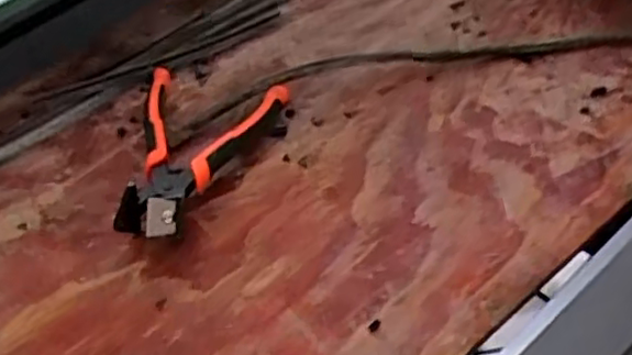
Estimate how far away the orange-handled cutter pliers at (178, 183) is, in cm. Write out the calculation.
Edges: (166, 68), (122, 233)
Actual size across the line of sight ≈ 12.1 cm
Size in the image = √((166 − 122)² + (233 − 68)²) = 171 px
Focal length ≈ 730 px
Depth = focal length × actual size ÷ size in the image = 730 × 12.1 ÷ 171 = 51.7 cm
